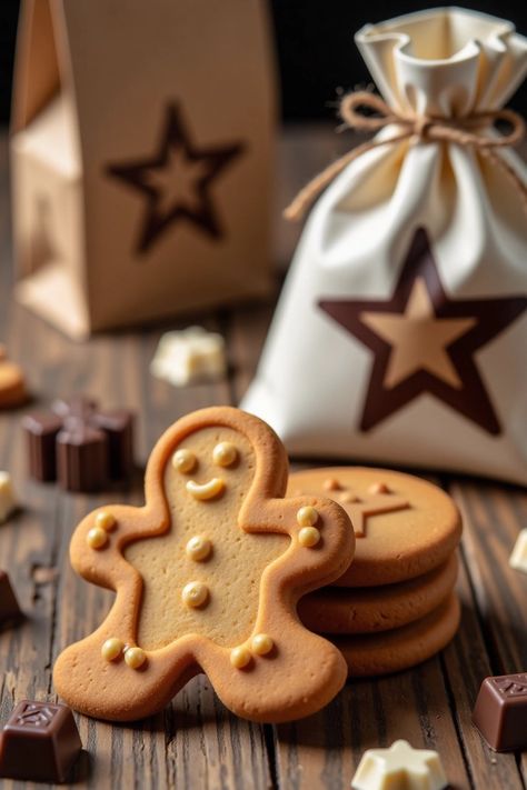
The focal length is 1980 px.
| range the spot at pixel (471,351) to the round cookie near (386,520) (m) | 0.10 |
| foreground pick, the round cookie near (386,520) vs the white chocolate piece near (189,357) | round cookie |
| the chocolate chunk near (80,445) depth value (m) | 0.73 |
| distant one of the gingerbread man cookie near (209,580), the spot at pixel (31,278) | spot at pixel (31,278) |
